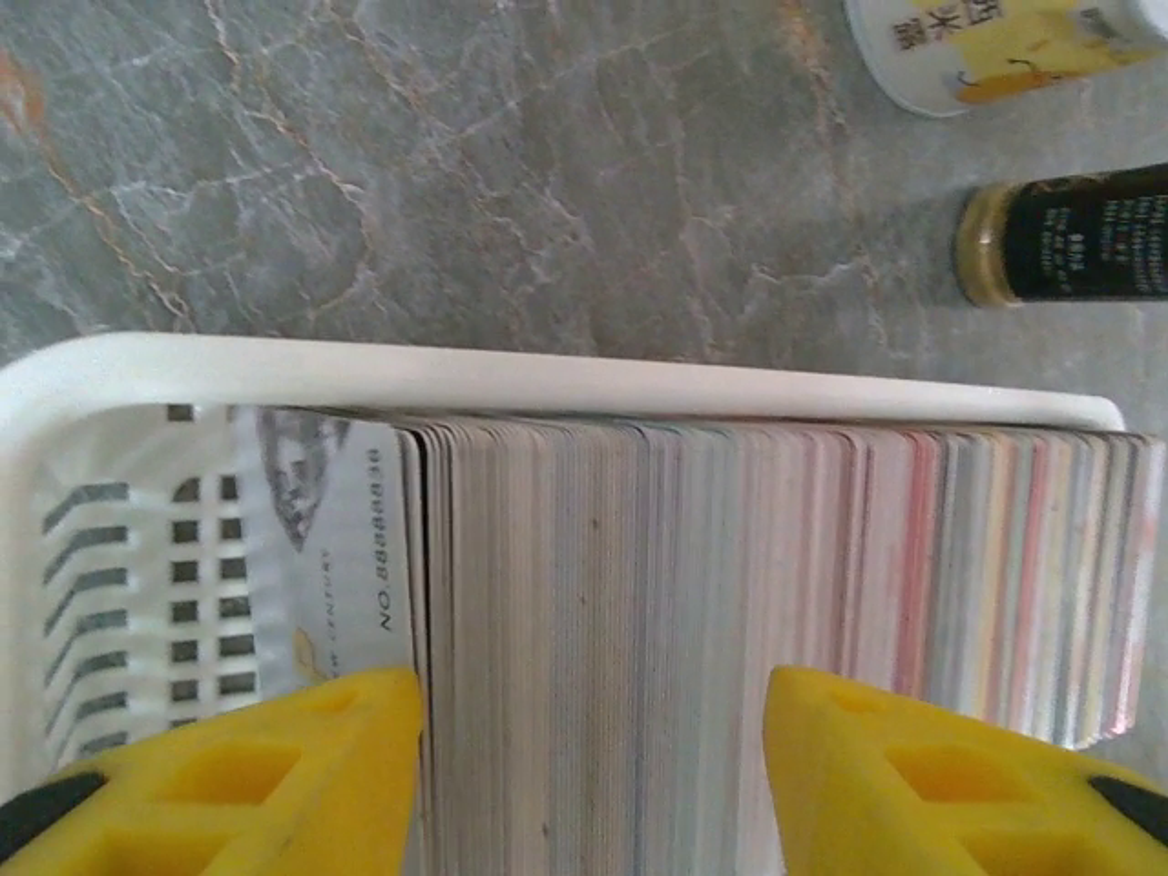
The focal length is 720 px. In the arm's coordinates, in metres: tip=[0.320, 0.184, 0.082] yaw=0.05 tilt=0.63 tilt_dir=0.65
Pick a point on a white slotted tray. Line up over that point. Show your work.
White slotted tray: pixel (548, 375)
Spot straight below the gripper: (557, 670)
Error right in the picture ≈ 0.006 m
Error up in the picture ≈ 0.042 m
Picture right, in the arm's axes = (cos(yaw), sin(yaw)) = (cos(0.05), sin(0.05)) = (0.999, 0.050)
Picture up, in the arm's axes = (-sin(yaw), cos(yaw)) = (-0.050, 0.999)
Move = error right × picture right + error up × picture up = 0.006 × (0.999, 0.050) + 0.042 × (-0.050, 0.999) = (0.004, 0.042) m
Target = tip + move = (0.320, 0.184) + (0.004, 0.042) = (0.324, 0.226) m
Length of the move = √(0.004² + 0.042²) = 0.042 m
Lined up before moving (within 0.02 m)? 0.042 ≥ 0.02, so no
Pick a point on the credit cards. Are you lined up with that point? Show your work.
Credit cards: pixel (730, 603)
Spot straight below the gripper: (557, 670)
Error right in the picture ≈ 0.032 m
Error up in the picture ≈ 0.004 m
Picture right, in the arm's axes = (cos(yaw), sin(yaw)) = (cos(0.05), sin(0.05)) = (0.999, 0.050)
Picture up, in the arm's axes = (-sin(yaw), cos(yaw)) = (-0.050, 0.999)
Move = error right × picture right + error up × picture up = 0.032 × (0.999, 0.050) + 0.004 × (-0.050, 0.999) = (0.032, 0.006) m
Target = tip + move = (0.320, 0.184) + (0.032, 0.006) = (0.352, 0.190) m
Length of the move = √(0.032² + 0.006²) = 0.033 m
Lined up (within 0.02 m)? 0.033 ≥ 0.02, so no
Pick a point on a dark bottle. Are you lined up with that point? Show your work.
Dark bottle: pixel (1068, 234)
Spot straight below the gripper: (557, 670)
Error right in the picture ≈ 0.170 m
Error up in the picture ≈ 0.077 m
Picture right, in the arm's axes = (cos(yaw), sin(yaw)) = (cos(0.05), sin(0.05)) = (0.999, 0.050)
Picture up, in the arm's axes = (-sin(yaw), cos(yaw)) = (-0.050, 0.999)
Move = error right × picture right + error up × picture up = 0.170 × (0.999, 0.050) + 0.077 × (-0.050, 0.999) = (0.166, 0.085) m
Target = tip + move = (0.320, 0.184) + (0.166, 0.085) = (0.486, 0.269) m
Length of the move = √(0.166² + 0.085²) = 0.186 m
Lined up (within 0.02 m)? 0.186 ≥ 0.02, so no
